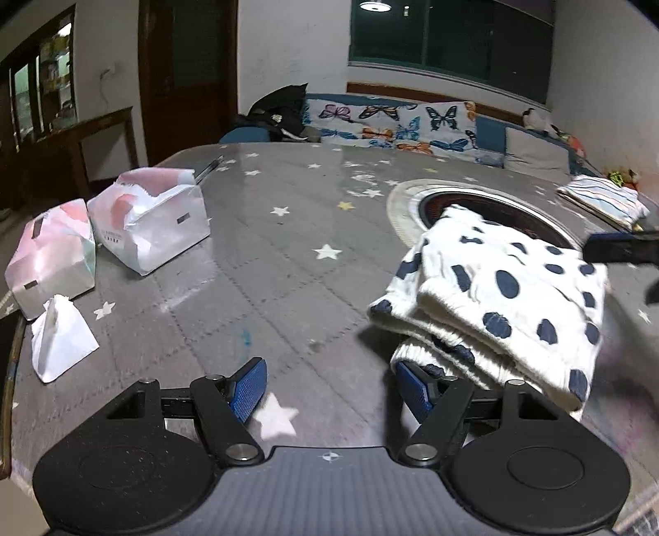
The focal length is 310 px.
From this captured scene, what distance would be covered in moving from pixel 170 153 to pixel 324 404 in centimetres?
247.4

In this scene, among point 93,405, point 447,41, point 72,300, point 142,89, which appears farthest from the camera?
point 447,41

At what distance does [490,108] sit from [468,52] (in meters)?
0.639

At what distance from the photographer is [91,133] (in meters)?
1.365

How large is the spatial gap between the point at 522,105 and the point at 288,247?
296.1cm

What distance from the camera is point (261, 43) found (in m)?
1.477

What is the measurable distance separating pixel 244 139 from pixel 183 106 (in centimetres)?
107.0

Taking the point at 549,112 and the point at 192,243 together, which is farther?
the point at 549,112

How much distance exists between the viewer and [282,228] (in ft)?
0.998

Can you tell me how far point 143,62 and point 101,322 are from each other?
2.365 meters

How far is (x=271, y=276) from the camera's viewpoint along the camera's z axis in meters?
0.243

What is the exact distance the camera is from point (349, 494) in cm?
5.0

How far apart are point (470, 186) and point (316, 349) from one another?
1.343 ft

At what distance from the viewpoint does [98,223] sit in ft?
0.753

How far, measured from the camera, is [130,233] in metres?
0.202

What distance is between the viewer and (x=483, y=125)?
65.10 inches

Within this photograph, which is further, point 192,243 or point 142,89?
point 142,89

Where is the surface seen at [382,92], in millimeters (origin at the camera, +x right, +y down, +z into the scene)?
(379, -1467, 1912)

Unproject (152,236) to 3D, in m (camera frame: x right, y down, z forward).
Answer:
(-0.146, -0.043, 0.216)

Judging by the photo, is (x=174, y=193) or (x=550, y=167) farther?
(x=550, y=167)

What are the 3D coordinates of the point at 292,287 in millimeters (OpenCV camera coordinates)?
(-30, -2, 234)

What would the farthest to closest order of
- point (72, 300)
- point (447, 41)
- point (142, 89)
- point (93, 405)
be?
point (447, 41) > point (142, 89) > point (72, 300) > point (93, 405)

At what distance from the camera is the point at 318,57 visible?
61.98 inches
